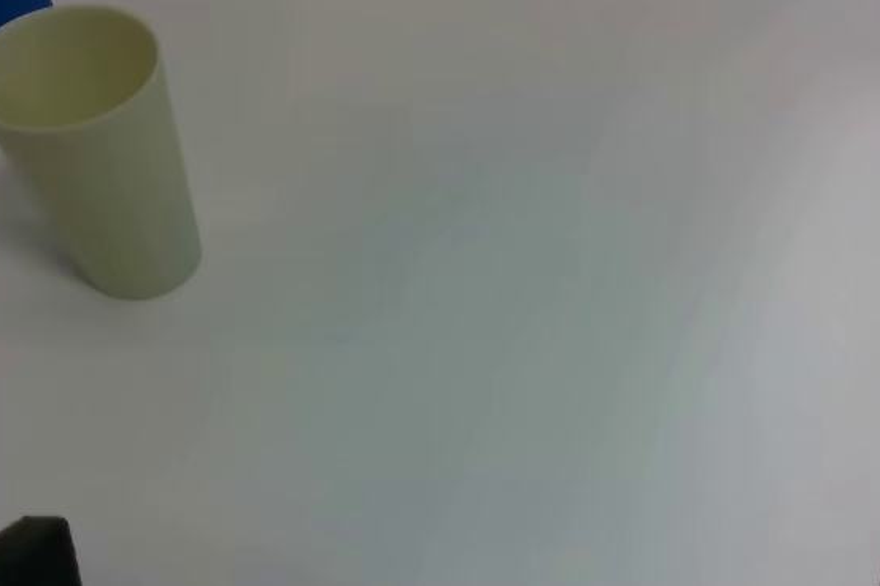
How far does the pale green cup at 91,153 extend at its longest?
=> 13.0 cm
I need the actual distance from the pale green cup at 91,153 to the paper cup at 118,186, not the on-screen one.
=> 2.6 cm
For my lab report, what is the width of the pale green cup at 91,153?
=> 6.3 cm
